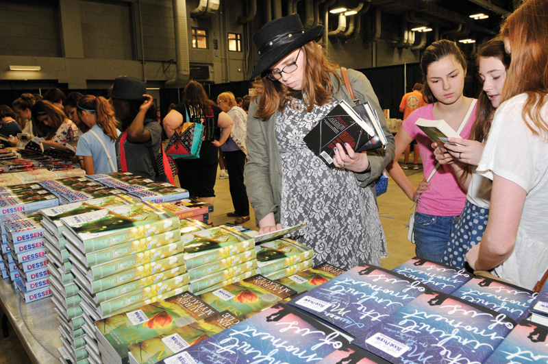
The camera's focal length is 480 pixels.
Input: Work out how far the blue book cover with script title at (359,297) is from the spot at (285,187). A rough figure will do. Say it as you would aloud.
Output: sixty-eight centimetres
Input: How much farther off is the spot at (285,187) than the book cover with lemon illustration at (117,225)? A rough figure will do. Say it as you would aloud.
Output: forty-eight centimetres
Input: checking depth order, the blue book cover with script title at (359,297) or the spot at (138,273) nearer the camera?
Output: the blue book cover with script title at (359,297)
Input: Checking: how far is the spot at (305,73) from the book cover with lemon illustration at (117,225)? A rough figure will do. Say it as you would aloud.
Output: sixty-eight centimetres
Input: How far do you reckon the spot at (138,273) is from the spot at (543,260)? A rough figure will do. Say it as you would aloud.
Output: eighty-eight centimetres
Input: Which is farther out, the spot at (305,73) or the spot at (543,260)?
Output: the spot at (305,73)
